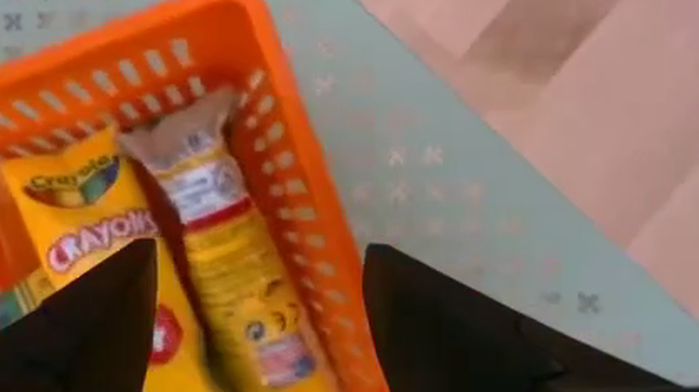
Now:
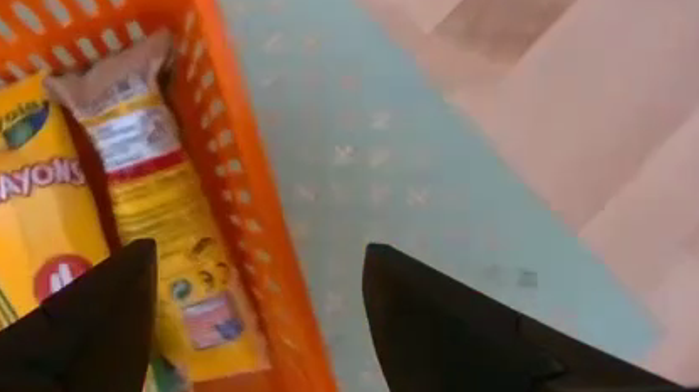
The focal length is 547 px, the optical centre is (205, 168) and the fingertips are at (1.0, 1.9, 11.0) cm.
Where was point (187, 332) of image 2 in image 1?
[263, 371]
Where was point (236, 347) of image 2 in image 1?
[309, 384]
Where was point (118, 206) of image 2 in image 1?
[195, 254]
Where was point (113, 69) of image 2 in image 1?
[181, 124]
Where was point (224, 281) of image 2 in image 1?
[295, 320]
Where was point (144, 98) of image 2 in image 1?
[213, 151]
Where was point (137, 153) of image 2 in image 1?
[209, 204]
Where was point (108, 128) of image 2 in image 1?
[181, 181]
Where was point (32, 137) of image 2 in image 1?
[107, 190]
